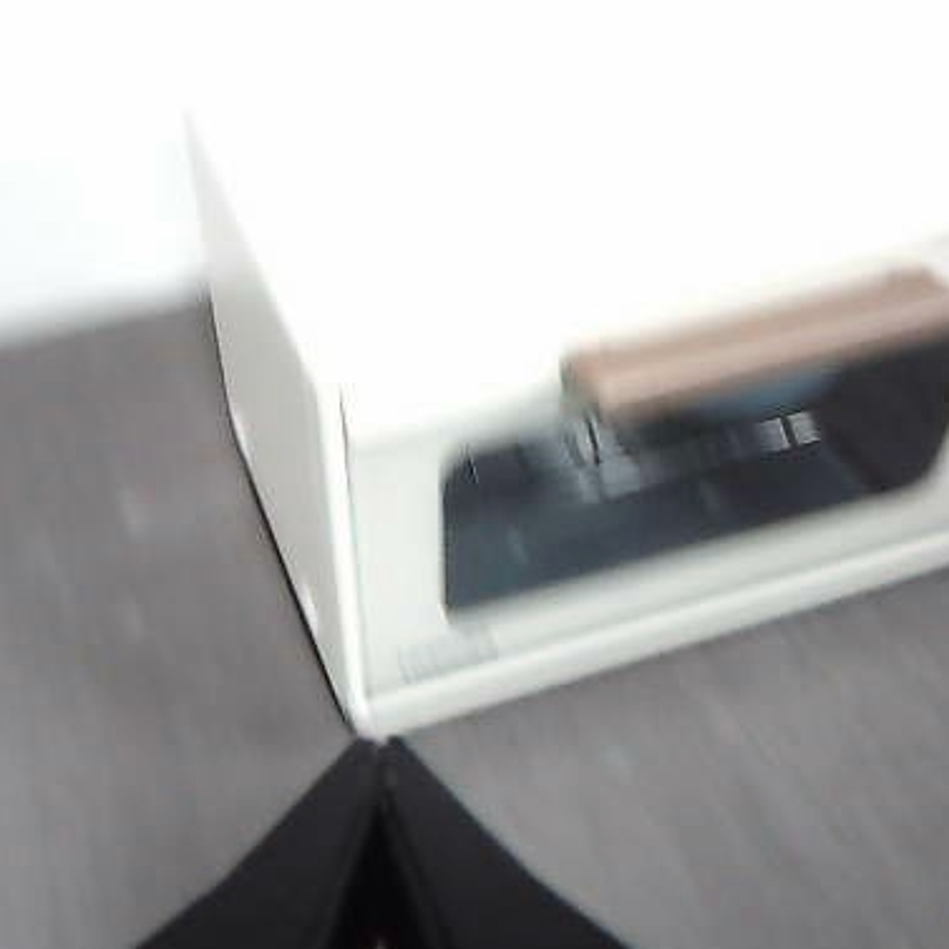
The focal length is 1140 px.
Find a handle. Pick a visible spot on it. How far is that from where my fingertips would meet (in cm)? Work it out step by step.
Where the fingertips would meet: pixel (375, 776), depth ≈ 13.3 cm
Handle: pixel (655, 373), depth ≈ 36.0 cm
Forward = object depth - fingertip depth = 36.0 - 13.3 = 22.7 cm
Right of the fingertips ≈ 8.8 cm
Down from the fingertips ≈ -8.1 cm
Straight-line distance = sqrt(forward^2 + right^2 + down^2) = sqrt(22.7^2 + 8.8^2 + (-8.1)^2) = 25.7 cm
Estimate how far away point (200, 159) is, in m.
0.48
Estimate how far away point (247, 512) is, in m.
0.59
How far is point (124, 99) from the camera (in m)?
0.64
